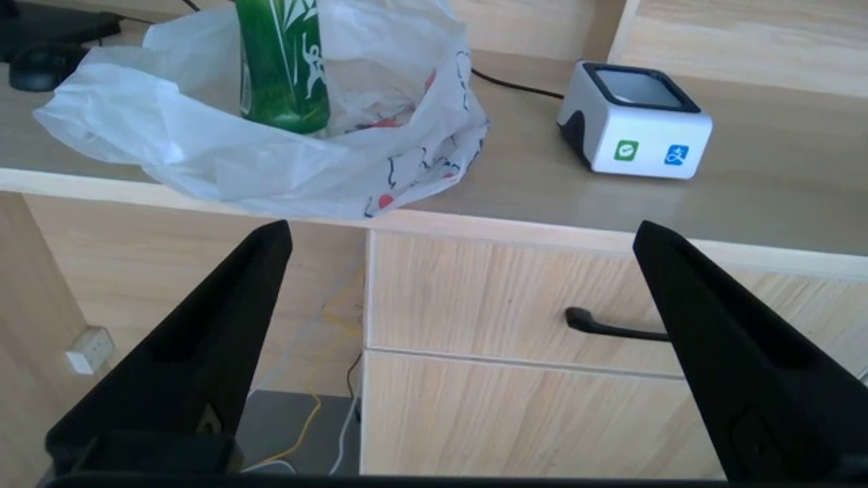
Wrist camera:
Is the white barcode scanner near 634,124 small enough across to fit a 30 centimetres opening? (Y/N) Y.
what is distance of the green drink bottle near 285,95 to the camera 32.8 centimetres.
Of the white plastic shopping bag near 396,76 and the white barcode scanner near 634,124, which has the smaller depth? The white barcode scanner.
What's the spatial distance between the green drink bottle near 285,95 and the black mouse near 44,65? 25.3 centimetres.
